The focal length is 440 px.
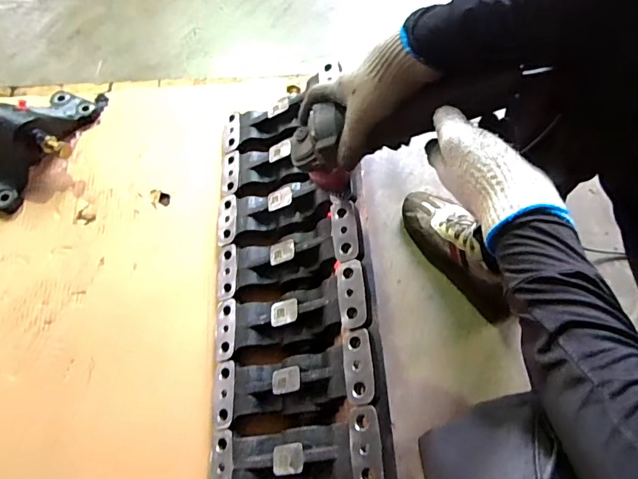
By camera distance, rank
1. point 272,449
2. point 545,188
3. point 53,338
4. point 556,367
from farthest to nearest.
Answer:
point 53,338 → point 272,449 → point 545,188 → point 556,367

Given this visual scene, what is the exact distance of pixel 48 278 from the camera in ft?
2.192

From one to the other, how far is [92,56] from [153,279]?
600 millimetres

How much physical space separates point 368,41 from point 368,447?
34.72 inches

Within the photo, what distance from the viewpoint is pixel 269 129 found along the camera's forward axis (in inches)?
28.23

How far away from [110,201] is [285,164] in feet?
0.916

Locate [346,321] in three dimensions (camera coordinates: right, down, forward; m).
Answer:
(0.032, 0.095, 0.513)

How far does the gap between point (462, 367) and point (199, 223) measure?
48.2 centimetres

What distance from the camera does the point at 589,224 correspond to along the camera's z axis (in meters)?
0.813

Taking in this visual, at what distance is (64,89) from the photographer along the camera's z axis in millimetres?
804

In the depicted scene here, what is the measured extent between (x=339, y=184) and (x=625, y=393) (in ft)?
1.348

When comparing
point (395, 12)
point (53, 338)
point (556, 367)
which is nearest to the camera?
point (556, 367)

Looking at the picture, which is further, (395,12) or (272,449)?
(395,12)

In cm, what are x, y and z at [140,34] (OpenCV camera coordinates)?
(-38.9, -44.9, 101.1)

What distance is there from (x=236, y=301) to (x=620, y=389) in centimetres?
47.6

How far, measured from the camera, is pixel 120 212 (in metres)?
0.708

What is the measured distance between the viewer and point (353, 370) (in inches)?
19.20

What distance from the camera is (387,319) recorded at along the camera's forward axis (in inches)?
29.93

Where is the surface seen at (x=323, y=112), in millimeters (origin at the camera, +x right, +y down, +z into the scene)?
(6, -143, 500)

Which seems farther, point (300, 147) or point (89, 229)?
point (89, 229)

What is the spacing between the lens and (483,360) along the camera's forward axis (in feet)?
2.323

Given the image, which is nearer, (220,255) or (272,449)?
(272,449)

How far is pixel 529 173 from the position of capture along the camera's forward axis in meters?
0.325
